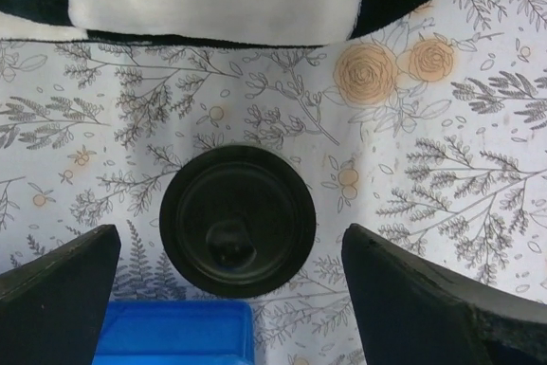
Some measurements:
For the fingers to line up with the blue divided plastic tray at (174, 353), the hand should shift 1.0 inches left.
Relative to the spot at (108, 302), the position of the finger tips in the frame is higher.
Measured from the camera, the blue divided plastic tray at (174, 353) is 7.7 inches away.
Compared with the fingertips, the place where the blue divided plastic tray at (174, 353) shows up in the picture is lower.
